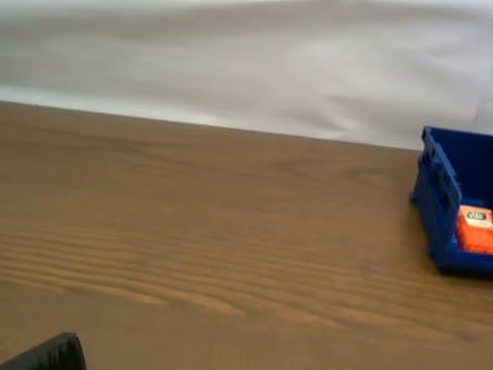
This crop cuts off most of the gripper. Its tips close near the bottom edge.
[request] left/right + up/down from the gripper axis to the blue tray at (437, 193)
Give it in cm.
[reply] You'd move 12.9 cm to the right and 9.4 cm down.
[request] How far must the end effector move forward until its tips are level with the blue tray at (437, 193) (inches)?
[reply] 11.9 in in the pointing direction.
